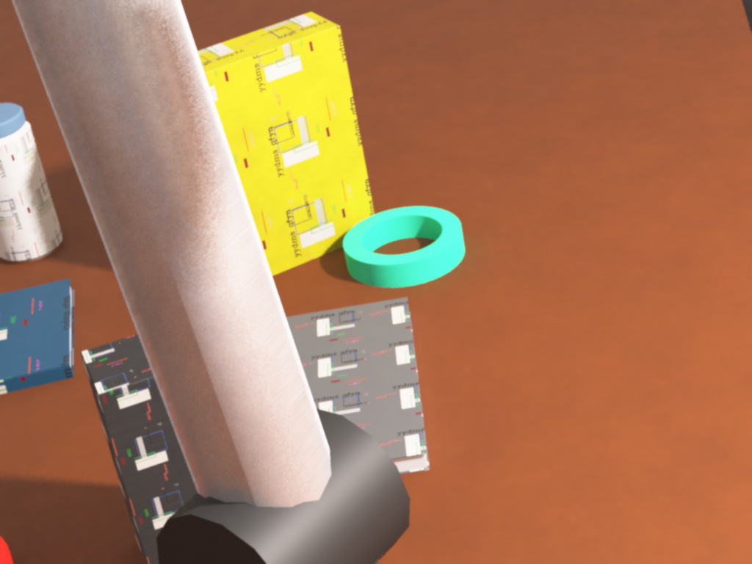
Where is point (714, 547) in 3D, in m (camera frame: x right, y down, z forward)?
(0.227, 0.178, 1.085)

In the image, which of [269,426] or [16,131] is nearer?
[269,426]

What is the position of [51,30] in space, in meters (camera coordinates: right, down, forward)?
(-0.154, -0.119, 0.767)

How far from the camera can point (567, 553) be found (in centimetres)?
110.5

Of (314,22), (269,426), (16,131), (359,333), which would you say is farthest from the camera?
(16,131)

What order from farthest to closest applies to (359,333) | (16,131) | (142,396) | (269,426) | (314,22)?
(16,131)
(314,22)
(359,333)
(142,396)
(269,426)

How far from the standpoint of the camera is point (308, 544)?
874mm

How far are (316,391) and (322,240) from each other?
25.9 centimetres

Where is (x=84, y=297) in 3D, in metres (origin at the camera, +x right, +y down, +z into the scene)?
(-0.279, 0.014, 1.544)

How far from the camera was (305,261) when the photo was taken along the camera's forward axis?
153.0cm

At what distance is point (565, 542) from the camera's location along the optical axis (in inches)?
43.90

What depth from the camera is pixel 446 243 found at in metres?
1.467

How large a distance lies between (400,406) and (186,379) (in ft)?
1.439

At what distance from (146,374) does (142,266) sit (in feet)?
0.877

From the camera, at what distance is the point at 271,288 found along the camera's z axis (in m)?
0.859

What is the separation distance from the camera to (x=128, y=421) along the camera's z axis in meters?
1.078

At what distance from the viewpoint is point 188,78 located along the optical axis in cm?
79.6

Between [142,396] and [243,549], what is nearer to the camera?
[243,549]

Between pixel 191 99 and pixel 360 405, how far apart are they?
0.520 metres

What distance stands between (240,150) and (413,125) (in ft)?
1.167

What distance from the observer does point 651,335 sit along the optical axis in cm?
132.4

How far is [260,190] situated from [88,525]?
0.386 metres

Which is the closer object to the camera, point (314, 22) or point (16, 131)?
point (314, 22)
